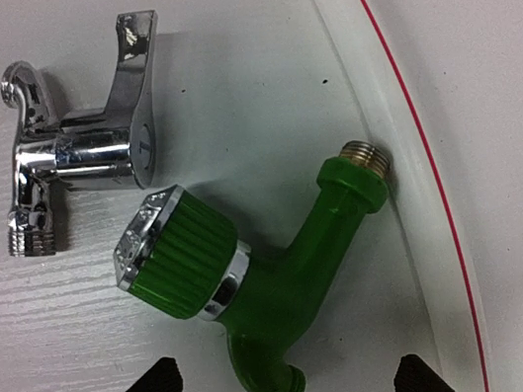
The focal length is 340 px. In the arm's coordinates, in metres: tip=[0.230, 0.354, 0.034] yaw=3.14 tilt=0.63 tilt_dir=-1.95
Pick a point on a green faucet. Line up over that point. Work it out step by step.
Green faucet: at (267, 280)
Going straight down, the gripper lands at: (281, 352)
Gap right in the picture ≈ -0.006 m
Gap up in the picture ≈ 0.028 m
Picture right, in the arm's axes = (cos(yaw), sin(yaw)) = (cos(3.14), sin(3.14)) = (-1.000, 0.002)
Picture up, in the arm's axes = (-sin(yaw), cos(yaw)) = (-0.002, -1.000)
Move = gap right × picture right + gap up × picture up = -0.006 × (-1.000, 0.002) + 0.028 × (-0.002, -1.000) = (0.006, -0.028) m
Goal = tip + move = (0.230, 0.354) + (0.006, -0.028) = (0.236, 0.326) m
Distance to move = √(0.006² + (-0.028)²) = 0.029 m
Lined up already (within 0.02 m)? 0.029 ≥ 0.02, so no
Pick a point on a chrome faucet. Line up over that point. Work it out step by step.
Chrome faucet: at (79, 152)
Going straight down, the gripper lands at: (281, 352)
Gap right in the picture ≈ -0.070 m
Gap up in the picture ≈ 0.068 m
Picture right, in the arm's axes = (cos(yaw), sin(yaw)) = (cos(3.14), sin(3.14)) = (-1.000, 0.002)
Picture up, in the arm's axes = (-sin(yaw), cos(yaw)) = (-0.002, -1.000)
Move = gap right × picture right + gap up × picture up = -0.070 × (-1.000, 0.002) + 0.068 × (-0.002, -1.000) = (0.070, -0.068) m
Goal = tip + move = (0.230, 0.354) + (0.070, -0.068) = (0.300, 0.286) m
Distance to move = √(0.070² + (-0.068)²) = 0.098 m
Lined up already (within 0.02 m)? 0.098 ≥ 0.02, so no
